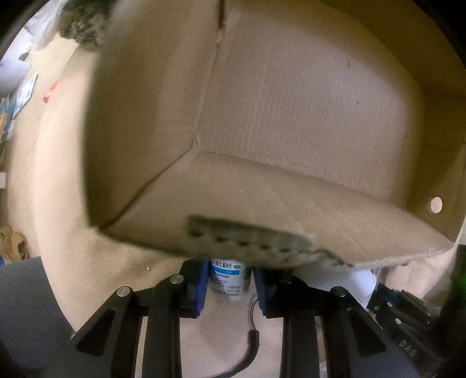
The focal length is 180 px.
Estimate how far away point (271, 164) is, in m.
0.103
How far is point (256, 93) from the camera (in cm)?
9.4
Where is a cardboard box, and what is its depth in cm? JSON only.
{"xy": [317, 121], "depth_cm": 10.0}
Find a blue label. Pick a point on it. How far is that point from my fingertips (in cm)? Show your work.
Where the fingertips would meet: at (231, 244), depth ~ 13.1 cm
Blue label: at (215, 268), depth ~ 9.3 cm
Forward = object depth - fingertip depth = 9.3 - 13.1 = -3.8 cm
Right of the fingertips ~ -0.8 cm
Down from the fingertips ~ 0.4 cm
Distance = sqrt(forward**2 + right**2 + down**2) = sqrt((-3.8)**2 + (-0.8)**2 + 0.4**2) = 3.9 cm
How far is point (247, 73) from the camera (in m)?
0.089
